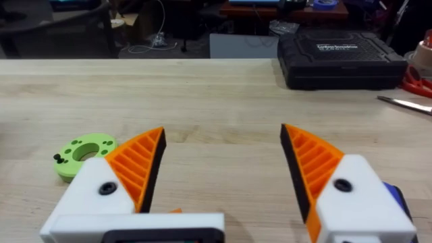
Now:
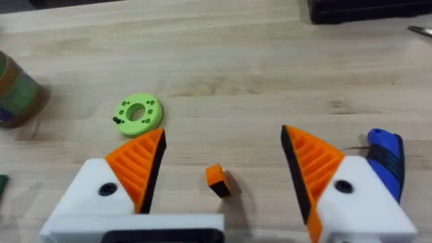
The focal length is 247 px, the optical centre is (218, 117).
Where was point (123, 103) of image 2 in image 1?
[74, 142]
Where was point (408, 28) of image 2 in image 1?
[377, 97]
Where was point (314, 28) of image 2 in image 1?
[290, 92]
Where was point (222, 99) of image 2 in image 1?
[193, 147]
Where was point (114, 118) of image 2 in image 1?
[56, 156]
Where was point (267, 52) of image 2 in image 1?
[245, 108]
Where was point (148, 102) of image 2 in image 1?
[104, 143]
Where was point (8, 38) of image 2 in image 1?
out of view
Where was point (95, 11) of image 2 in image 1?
[73, 64]
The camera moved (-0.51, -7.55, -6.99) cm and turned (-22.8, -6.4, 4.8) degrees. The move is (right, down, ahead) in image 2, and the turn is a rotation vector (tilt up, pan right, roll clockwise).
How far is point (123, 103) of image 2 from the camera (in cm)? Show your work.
Same point in image 1: (74, 142)
Lens distortion: small
Corrected for the turn = (74, 142) rotated by (22.8, 6.4, -4.8) degrees = (104, 54)
Parallax in y = 54 − 103 = -49 px
Pixels from centre = 54 − 117 = -63 px
Depth = (focal length × move down − pixels from centre × move ahead) ÷ parallax = (247 × (-7.55) − (-63) × (-6.99)) ÷ (-49) = (-1864.85 − 440.37) ÷ (-49) = -2305.22 ÷ (-49) = 47.0 cm
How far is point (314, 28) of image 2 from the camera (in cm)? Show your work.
Same point in image 1: (290, 92)
Lens distortion: small
Corrected for the turn = (290, 92) rotated by (22.8, 6.4, -4.8) degrees = (327, -30)
Parallax in y = -30 − 28 = -58 px
Pixels from centre = -30 − 117 = -147 px
Depth = (focal length × move down − pixels from centre × move ahead) ÷ parallax = (247 × (-7.55) − (-147) × (-6.99)) ÷ (-58) = (-1864.85 − 1027.53) ÷ (-58) = -2892.38 ÷ (-58) = 49.9 cm
